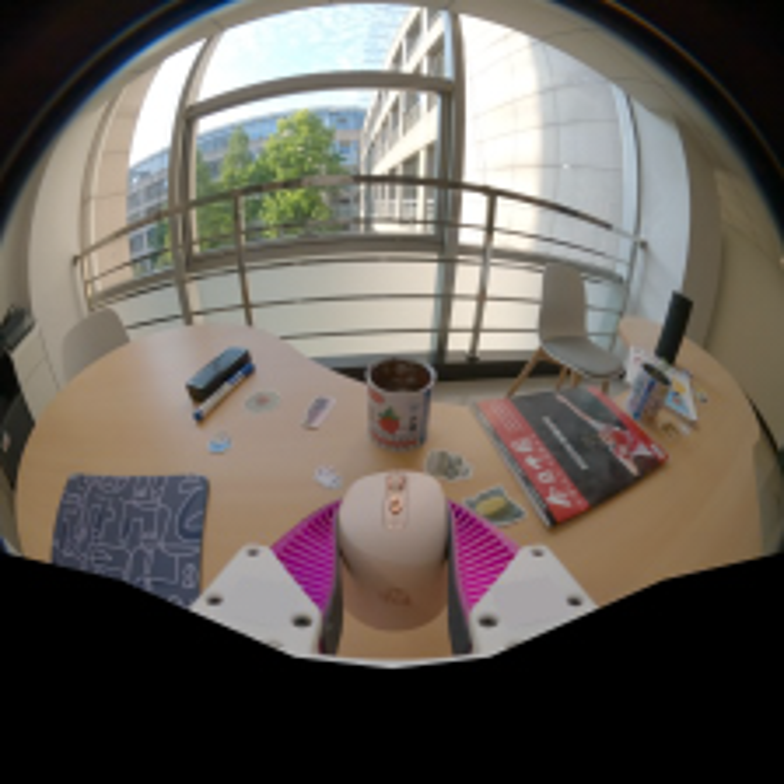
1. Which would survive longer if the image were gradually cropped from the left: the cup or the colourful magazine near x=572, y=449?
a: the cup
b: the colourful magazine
b
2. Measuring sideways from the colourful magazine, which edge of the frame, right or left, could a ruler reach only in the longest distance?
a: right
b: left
b
